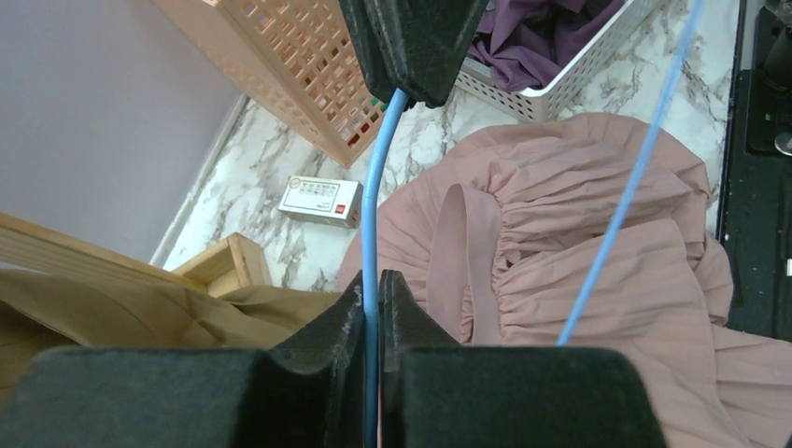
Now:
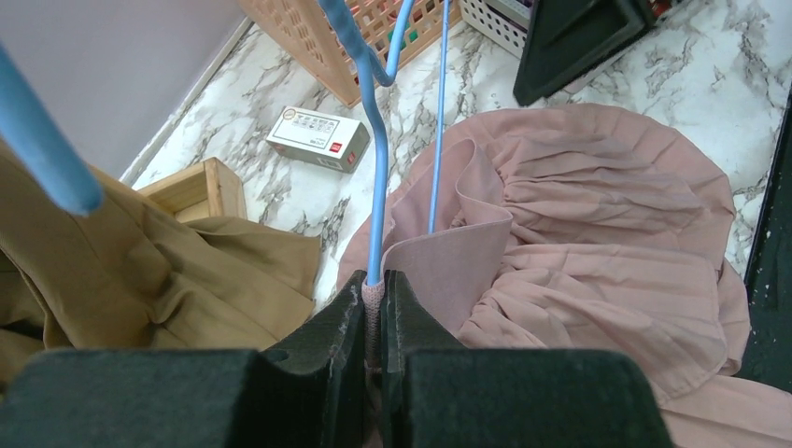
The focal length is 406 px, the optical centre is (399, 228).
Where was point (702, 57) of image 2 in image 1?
[650, 82]
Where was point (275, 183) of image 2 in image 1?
[291, 245]
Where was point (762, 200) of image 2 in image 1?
[719, 204]
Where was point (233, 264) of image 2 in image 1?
[268, 328]
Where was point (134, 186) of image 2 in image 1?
[166, 265]
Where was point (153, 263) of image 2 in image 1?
[202, 339]
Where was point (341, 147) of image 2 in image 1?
[345, 208]
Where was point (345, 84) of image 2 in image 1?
[339, 148]
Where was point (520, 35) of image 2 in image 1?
[487, 87]
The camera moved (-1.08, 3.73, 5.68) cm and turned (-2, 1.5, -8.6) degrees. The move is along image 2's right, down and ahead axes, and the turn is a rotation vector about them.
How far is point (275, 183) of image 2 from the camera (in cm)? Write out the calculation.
Match in image 1: (291, 245)
Lens distortion: small
With the camera's turn undone = (291, 245) rotated by (2, -1.5, 8.6) degrees = (279, 214)
Shift in y = 214 − 183 = 31 px
Pixels from centre = 214 − 228 = -14 px
Depth = (focal length × move down − pixels from centre × move ahead) ÷ shift = (406 × 3.73 − (-14) × 5.68) ÷ 31 = (1514.38 − (-79.52)) ÷ 31 = 1593.9 ÷ 31 = 51.4 cm
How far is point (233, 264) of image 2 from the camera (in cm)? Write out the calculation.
Match in image 1: (268, 328)
Lens distortion: small
With the camera's turn undone = (268, 328) rotated by (2, -1.5, 8.6) degrees = (245, 293)
Shift in y = 293 − 264 = 29 px
Pixels from centre = 293 − 228 = 65 px
Depth = (focal length × move down − pixels from centre × move ahead) ÷ shift = (406 × 3.73 − 65 × 5.68) ÷ 29 = (1514.38 − 369.2) ÷ 29 = 1145.18 ÷ 29 = 39.5 cm
